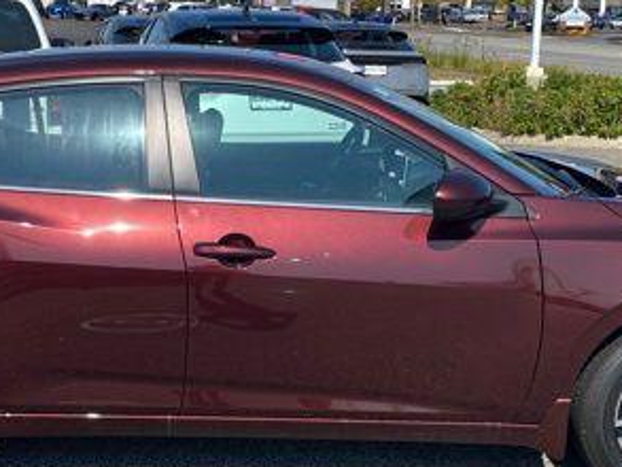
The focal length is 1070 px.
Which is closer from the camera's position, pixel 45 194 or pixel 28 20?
pixel 45 194

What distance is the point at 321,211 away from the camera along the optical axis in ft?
12.4

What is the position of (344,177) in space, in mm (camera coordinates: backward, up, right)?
(-3879, 201, 119)

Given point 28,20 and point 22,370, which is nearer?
point 22,370

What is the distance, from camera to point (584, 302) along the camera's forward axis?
380 cm

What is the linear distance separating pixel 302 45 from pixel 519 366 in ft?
22.6

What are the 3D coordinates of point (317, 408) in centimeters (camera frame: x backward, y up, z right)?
(-383, -63, 2)

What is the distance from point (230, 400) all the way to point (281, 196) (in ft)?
2.45

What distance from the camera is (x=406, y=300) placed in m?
3.74

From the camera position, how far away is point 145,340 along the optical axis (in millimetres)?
3724

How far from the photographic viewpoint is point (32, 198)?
371cm

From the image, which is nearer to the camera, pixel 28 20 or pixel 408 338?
pixel 408 338

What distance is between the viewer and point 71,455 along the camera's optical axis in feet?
14.0

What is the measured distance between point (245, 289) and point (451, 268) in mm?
713

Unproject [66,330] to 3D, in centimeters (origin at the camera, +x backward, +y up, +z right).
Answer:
(-371, -34, -86)

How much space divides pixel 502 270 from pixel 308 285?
0.67 m

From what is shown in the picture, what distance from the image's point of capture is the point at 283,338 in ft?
12.3

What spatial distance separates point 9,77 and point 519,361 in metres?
2.09

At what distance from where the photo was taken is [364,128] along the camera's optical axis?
12.8 feet

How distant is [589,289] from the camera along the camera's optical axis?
3798 millimetres

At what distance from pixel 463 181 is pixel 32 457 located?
79.8 inches
